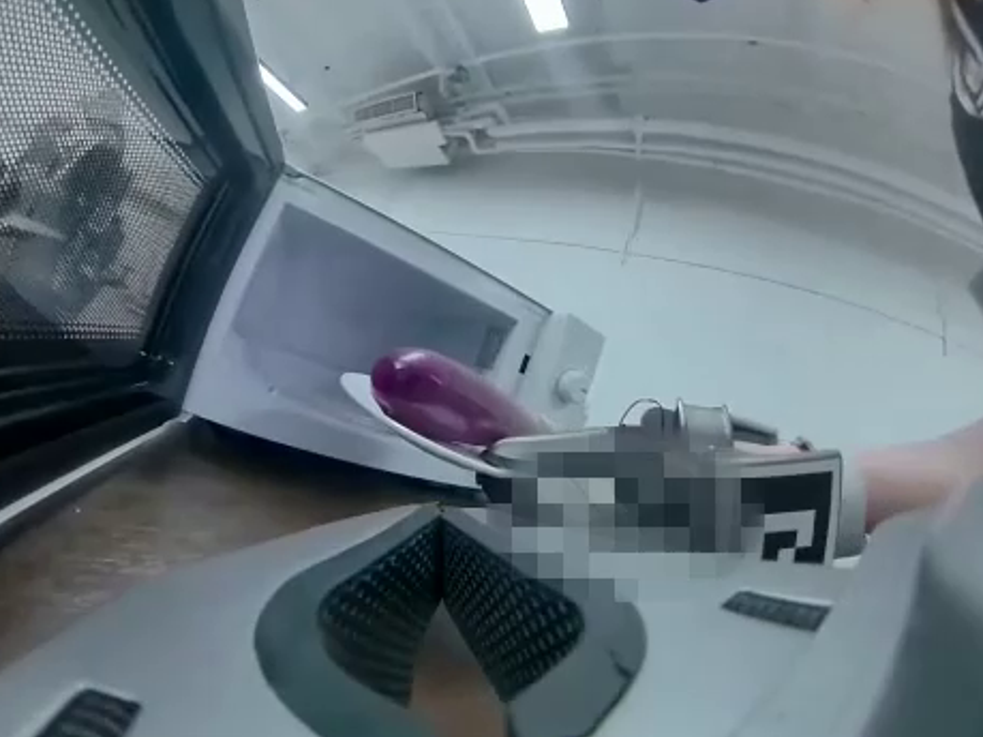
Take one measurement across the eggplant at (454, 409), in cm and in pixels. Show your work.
Real size: about 4.8 cm
Edge pixels: (438, 442), (475, 369)
Size in the image = sqrt((475 - 438)^2 + (442 - 369)^2) = 82 px
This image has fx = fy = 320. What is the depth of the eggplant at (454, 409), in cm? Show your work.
Depth = focal length * real size / size in the image = 320 * 4.8 / 82 = 18.7 cm
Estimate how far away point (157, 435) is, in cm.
21.4
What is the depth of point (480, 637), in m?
0.076
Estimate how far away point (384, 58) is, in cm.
246.9
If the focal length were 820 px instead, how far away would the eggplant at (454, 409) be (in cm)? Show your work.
Depth = focal length * real size / size in the image = 820 * 4.8 / 82 = 48.0 cm
